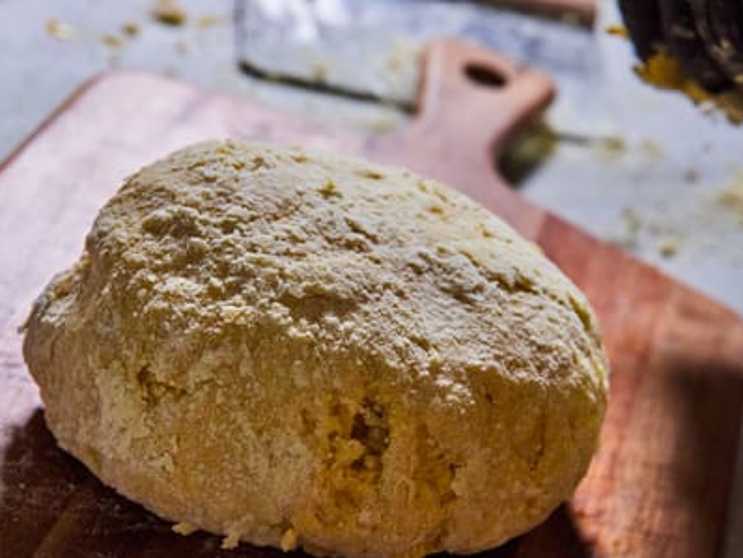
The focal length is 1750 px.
Q: length the bread dough seen at <322, 355> please
1. 7.1 inches
2. 15.1 inches
3. 68.3 inches
4. 32.1 inches
A: 1
Q: Along the viewing direction, how far away is the bread dough seen at <322, 355>?
1. 35.0 inches
2. 7.7 inches
3. 21.1 inches
4. 12.7 inches
A: 3
